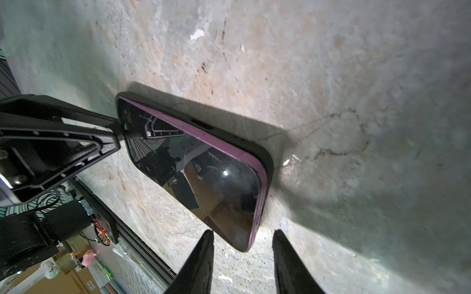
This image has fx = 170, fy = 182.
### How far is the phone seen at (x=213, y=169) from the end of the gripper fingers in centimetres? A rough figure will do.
4

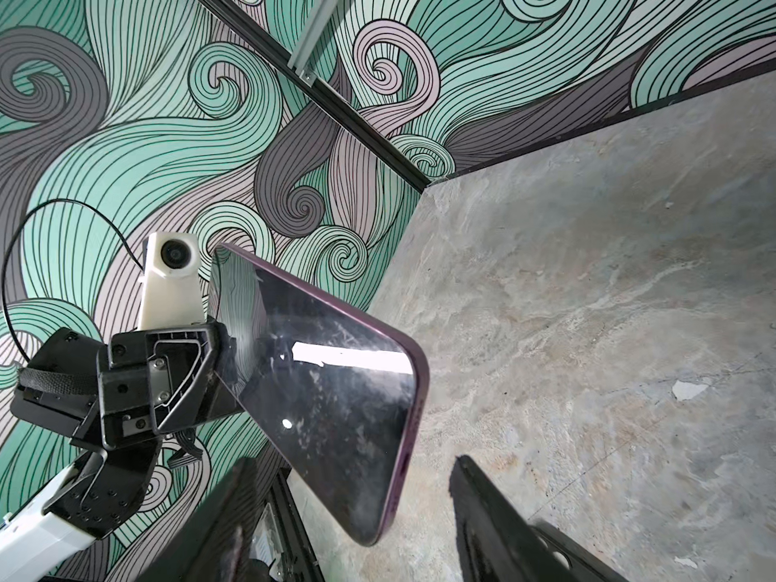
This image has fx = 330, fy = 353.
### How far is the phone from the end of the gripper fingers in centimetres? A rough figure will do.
3

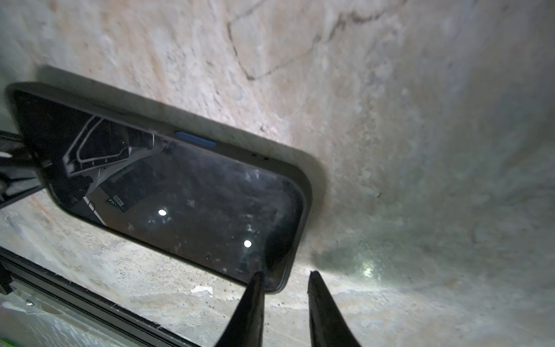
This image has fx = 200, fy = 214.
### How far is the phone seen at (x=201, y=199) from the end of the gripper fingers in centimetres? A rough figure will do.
5

